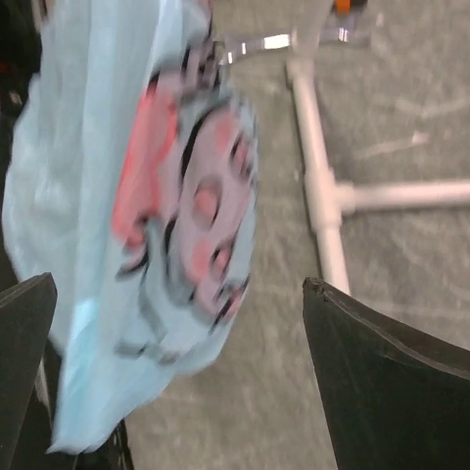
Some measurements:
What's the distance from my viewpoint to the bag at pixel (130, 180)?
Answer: 17.5 cm
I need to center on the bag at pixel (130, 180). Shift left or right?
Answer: Left
